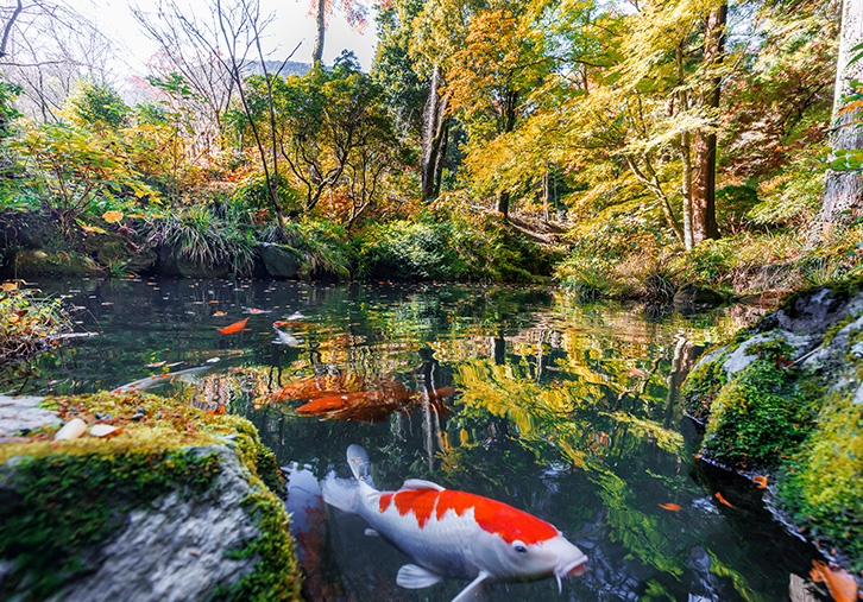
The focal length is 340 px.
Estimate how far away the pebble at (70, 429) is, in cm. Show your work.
Endpoints: (55, 440), (83, 420)
Actual size: about 8.1 cm
Apparent size = sqrt((83 - 55)^2 + (440 - 420)^2) = 34 px
Distance = focal length * actual size / apparent size = 340 * 8.1 / 34 = 81.0 cm
